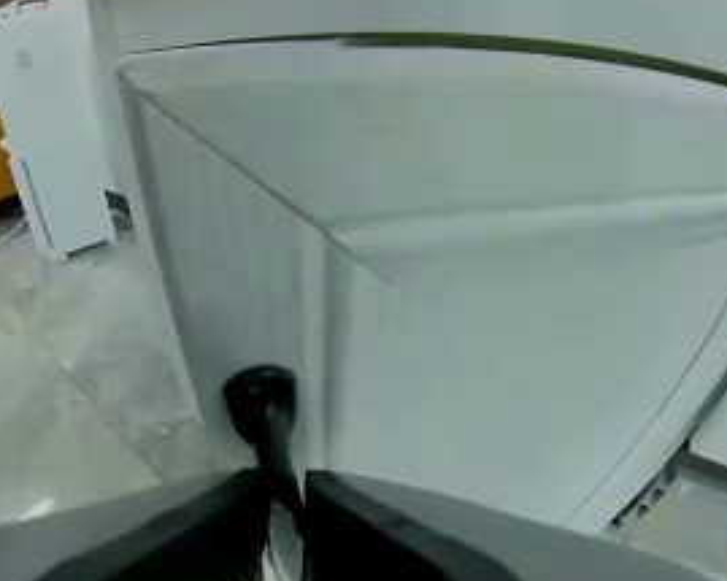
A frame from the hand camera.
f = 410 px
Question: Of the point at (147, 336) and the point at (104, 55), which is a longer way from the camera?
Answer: That's the point at (147, 336).

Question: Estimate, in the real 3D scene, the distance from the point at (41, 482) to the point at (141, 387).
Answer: ~28.7 cm

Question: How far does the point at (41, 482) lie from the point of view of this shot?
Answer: I'd estimate 58.4 cm.

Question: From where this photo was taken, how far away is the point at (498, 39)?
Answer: About 20.1 cm.

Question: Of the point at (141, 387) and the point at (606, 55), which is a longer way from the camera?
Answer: The point at (141, 387) is farther.

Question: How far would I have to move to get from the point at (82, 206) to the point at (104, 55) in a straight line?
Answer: My estimate is 110.8 cm.

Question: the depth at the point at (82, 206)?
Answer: Roughly 122.0 cm from the viewpoint.

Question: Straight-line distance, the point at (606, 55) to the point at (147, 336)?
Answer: 103.5 cm or so.

